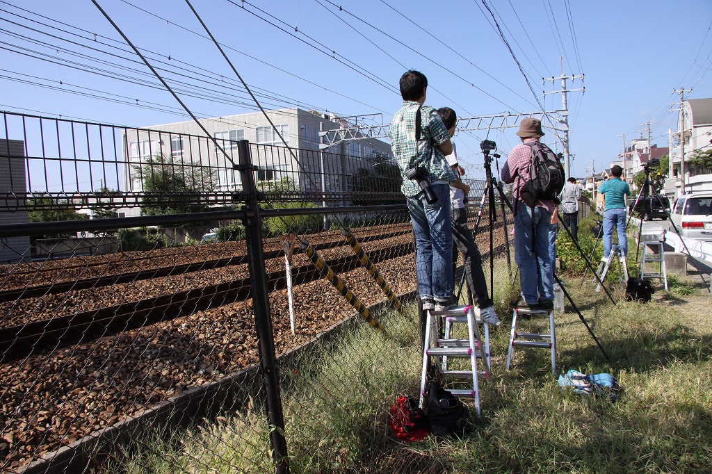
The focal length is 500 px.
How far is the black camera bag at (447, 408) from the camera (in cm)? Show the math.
Endpoints: (438, 382), (438, 436)
Real size ≈ 33.1 cm
Size in pixels = 436 - 382 = 54 px
Depth = focal length × real size / size in pixels = 500 × 33.1 / 54 = 306.5 cm
